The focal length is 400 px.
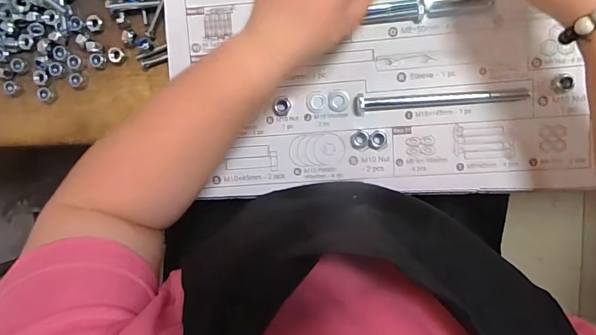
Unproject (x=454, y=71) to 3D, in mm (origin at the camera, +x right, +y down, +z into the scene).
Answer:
(142, -87, 368)

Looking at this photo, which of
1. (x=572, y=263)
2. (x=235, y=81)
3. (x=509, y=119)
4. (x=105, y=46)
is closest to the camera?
(x=235, y=81)

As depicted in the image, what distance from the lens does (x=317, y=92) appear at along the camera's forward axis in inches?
15.19

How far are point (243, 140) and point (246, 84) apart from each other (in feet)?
0.35

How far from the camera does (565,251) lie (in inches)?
20.36

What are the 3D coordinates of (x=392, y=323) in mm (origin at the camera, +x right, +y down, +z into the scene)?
(52, 87, 225)

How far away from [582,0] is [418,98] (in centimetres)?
14.7

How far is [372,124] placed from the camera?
0.38 metres

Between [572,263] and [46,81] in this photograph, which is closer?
[46,81]

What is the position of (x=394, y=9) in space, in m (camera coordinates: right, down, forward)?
(0.087, -0.143, 0.365)

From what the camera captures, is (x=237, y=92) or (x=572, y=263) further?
(x=572, y=263)

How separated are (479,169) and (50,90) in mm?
440

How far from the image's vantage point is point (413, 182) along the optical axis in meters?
0.38

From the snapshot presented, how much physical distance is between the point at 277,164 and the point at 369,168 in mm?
88

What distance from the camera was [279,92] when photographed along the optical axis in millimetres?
387

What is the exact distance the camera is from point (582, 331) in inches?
8.96

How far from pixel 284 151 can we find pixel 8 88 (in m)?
0.31

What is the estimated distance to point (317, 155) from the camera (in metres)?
0.39

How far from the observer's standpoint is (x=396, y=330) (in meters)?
0.22

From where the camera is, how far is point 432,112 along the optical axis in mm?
375

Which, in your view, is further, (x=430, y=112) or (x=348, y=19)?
(x=430, y=112)

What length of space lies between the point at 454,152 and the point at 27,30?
448 mm

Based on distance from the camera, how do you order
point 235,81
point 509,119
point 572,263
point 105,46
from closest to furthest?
point 235,81
point 509,119
point 105,46
point 572,263
